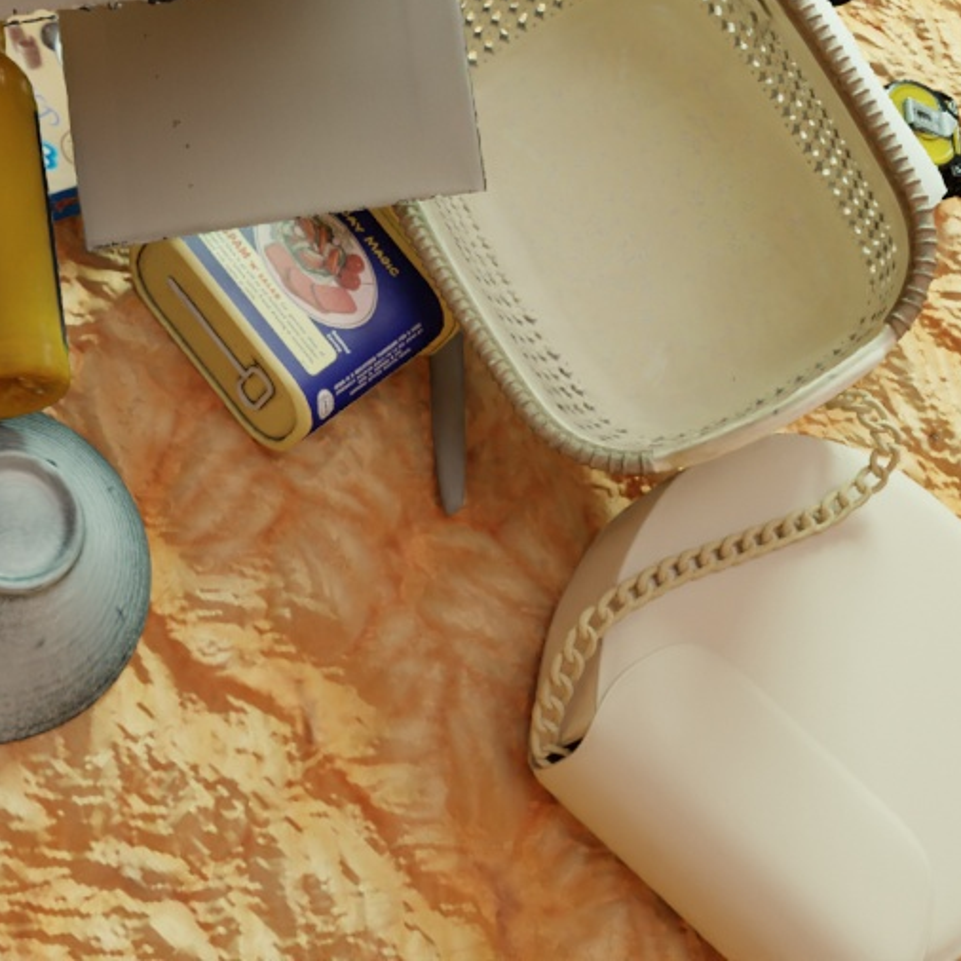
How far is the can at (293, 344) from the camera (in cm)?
74.0
